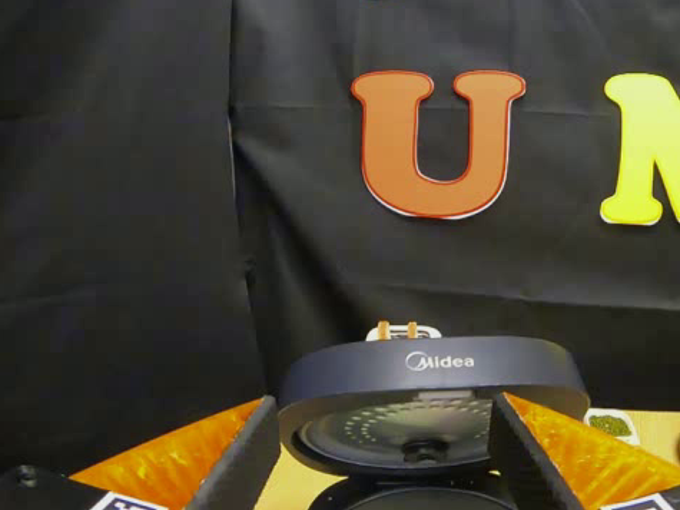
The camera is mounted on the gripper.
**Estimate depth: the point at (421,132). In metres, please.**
roughly 0.801 m

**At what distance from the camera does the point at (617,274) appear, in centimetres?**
roughly 68.0 cm

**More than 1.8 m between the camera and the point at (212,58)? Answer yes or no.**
no

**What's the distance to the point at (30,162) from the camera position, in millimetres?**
roughly 609 mm

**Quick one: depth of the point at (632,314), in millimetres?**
roughly 675 mm

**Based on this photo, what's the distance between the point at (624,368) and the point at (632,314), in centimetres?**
roughly 12.5 cm

